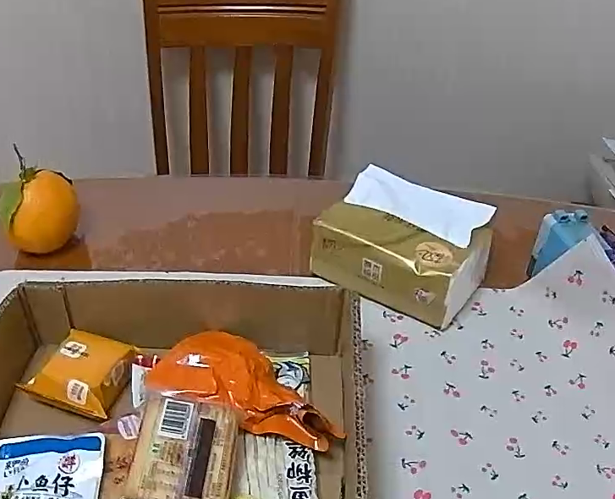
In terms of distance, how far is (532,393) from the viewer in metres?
0.458

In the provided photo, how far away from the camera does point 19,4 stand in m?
1.171

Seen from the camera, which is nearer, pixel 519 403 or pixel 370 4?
pixel 519 403

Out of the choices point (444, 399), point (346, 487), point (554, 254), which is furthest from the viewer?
point (554, 254)

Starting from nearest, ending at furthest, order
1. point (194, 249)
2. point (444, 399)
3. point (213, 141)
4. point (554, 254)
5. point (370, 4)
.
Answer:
1. point (444, 399)
2. point (554, 254)
3. point (194, 249)
4. point (370, 4)
5. point (213, 141)

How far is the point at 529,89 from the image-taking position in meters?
1.278

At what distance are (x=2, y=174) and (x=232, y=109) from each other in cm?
60.6

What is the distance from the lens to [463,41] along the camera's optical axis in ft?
4.035

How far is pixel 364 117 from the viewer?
1340 millimetres

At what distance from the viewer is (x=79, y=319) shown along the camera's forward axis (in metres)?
0.449

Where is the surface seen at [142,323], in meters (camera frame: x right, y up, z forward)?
(-0.121, -0.052, 0.452)

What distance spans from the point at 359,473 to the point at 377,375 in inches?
6.48

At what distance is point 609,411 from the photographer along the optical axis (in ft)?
1.453

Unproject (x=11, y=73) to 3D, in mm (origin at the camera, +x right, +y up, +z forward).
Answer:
(-643, 422, 1260)

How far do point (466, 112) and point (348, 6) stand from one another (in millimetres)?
340

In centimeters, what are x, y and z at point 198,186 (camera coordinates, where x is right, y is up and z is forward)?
(-11.9, 7.2, 68.9)

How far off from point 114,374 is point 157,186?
32.0 cm

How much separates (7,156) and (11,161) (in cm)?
1.5

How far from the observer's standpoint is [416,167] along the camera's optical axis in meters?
1.409

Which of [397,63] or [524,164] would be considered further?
[524,164]

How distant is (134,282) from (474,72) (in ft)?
3.403

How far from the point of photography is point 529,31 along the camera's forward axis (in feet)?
3.952

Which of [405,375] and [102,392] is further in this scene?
[405,375]
